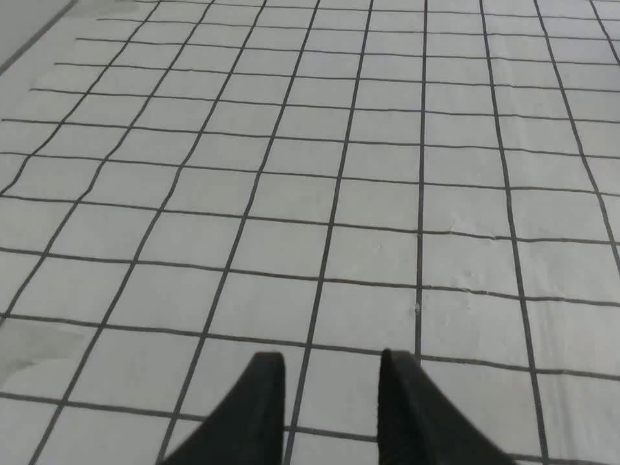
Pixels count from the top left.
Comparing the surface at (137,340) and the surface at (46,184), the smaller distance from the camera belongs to the surface at (137,340).
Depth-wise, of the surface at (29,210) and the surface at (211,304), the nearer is the surface at (211,304).
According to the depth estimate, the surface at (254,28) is 49.9 cm from the camera.
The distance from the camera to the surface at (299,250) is 30.9 cm.
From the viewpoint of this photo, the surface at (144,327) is 27.6 cm away.
